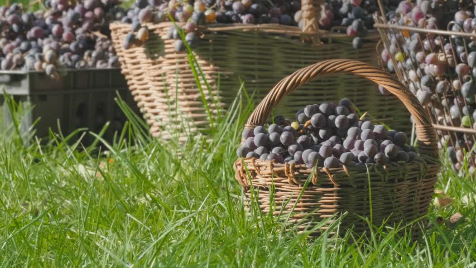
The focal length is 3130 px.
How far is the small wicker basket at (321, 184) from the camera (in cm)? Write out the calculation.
Opposite edges: (233, 164), (439, 164)
Actual size ≈ 23.4 cm
Apparent size = 439 − 233 = 206 px
Depth = focal length × actual size ÷ apparent size = 3130 × 23.4 ÷ 206 = 355.5 cm
